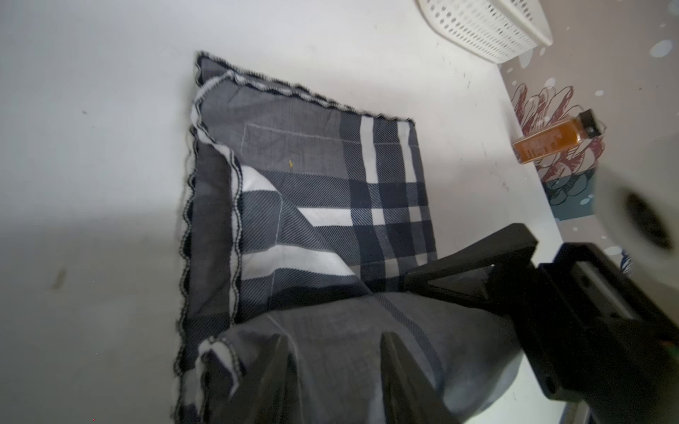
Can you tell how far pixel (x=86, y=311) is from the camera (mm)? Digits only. 98
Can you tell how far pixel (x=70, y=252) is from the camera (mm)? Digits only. 99
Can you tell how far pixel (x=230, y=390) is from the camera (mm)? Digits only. 90
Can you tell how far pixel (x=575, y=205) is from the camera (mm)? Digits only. 503
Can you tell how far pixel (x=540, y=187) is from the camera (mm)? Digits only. 481
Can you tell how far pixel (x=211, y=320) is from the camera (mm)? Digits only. 115
